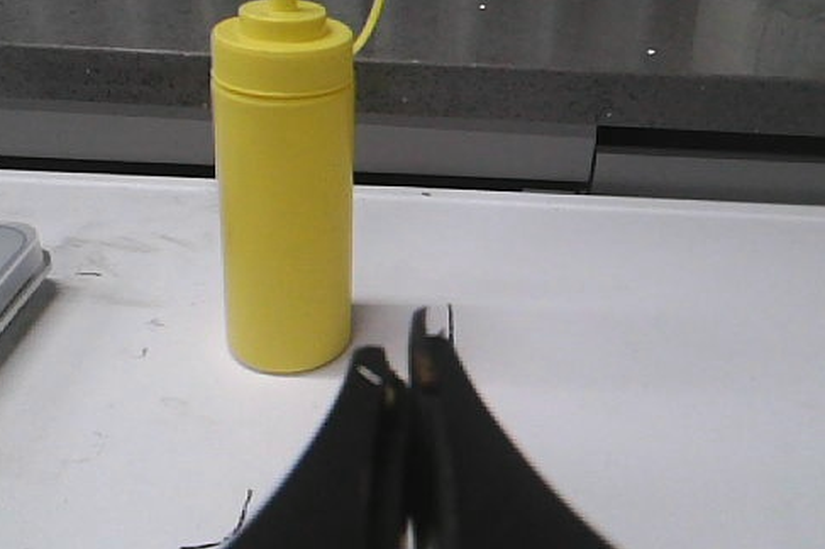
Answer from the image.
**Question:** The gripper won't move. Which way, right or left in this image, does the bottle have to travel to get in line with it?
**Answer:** right

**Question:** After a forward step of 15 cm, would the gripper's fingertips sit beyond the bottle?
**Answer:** No.

